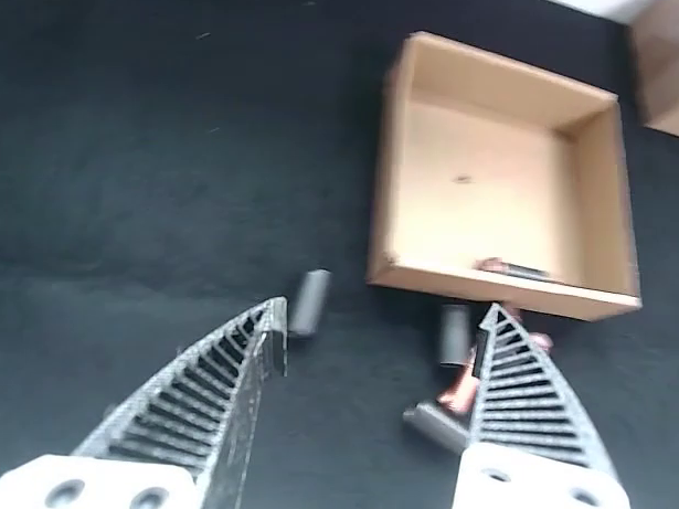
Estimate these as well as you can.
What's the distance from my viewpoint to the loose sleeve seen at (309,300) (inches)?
Around 10.6 inches
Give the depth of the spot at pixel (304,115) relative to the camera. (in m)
Around 0.324 metres
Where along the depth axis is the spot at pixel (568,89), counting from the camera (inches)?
Around 13.2 inches
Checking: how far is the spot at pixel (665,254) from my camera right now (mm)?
Around 368 millimetres
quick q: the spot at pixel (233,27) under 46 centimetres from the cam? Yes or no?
Yes
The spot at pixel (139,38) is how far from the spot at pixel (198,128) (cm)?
Around 7.1 centimetres
